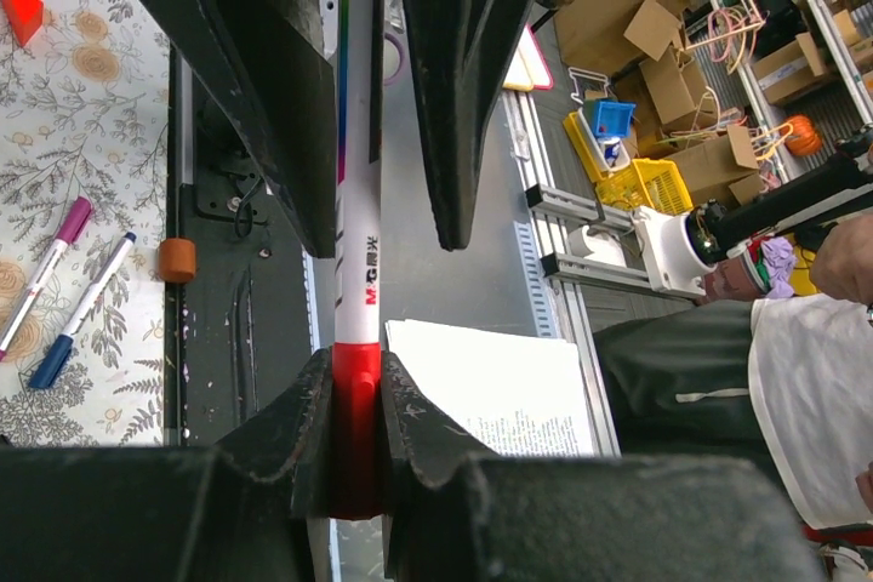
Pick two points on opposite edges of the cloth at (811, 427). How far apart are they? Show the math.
Real size ≈ 34.8 cm
Edge pixels: (811, 296), (811, 526)
Size in pixels = 526 - 296 = 230 px
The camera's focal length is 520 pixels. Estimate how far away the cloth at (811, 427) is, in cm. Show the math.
Depth = focal length × real size / size in pixels = 520 × 34.8 / 230 = 78.7 cm
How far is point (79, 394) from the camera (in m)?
0.380
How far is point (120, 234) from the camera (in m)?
0.434
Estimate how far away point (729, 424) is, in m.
0.830
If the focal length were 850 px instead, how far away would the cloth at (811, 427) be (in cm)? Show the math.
Depth = focal length × real size / size in pixels = 850 × 34.8 / 230 = 128.6 cm
